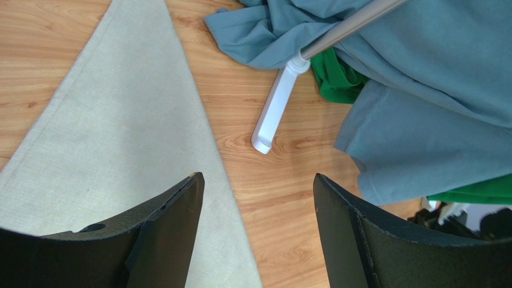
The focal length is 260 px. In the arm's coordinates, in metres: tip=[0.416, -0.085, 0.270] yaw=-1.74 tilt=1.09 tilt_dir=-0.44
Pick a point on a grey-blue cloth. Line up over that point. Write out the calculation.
Grey-blue cloth: pixel (433, 50)
Where the gripper would land: (177, 182)
Error right in the image ≈ 0.235 m
Error up in the image ≈ 0.153 m
Image right, in the arm's axes = (cos(yaw), sin(yaw)) = (cos(-1.74), sin(-1.74)) = (-0.168, -0.986)
Image up, in the arm's axes = (-sin(yaw), cos(yaw)) = (0.986, -0.168)
Move = error right × image right + error up × image up = 0.235 × (-0.168, -0.986) + 0.153 × (0.986, -0.168) = (0.111, -0.257) m
New position = tip + move = (0.416, -0.085) + (0.111, -0.257) = (0.527, -0.342) m
Distance to move = √(0.111² + (-0.257)²) = 0.280 m
Lined up before the move (within 0.02 m)? 0.280 ≥ 0.02, so no
